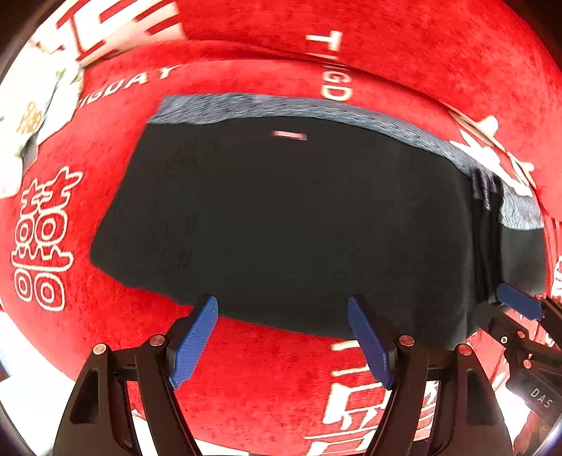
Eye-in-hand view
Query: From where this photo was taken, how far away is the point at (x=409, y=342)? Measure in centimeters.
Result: 6.9 cm
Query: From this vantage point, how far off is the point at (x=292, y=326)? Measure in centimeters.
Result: 14.3 cm
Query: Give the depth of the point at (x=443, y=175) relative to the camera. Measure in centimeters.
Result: 16.0 cm
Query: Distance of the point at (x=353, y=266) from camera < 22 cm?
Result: yes
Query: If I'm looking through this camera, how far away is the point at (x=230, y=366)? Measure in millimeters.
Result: 146 mm
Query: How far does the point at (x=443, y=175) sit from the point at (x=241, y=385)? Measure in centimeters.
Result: 25.9 cm
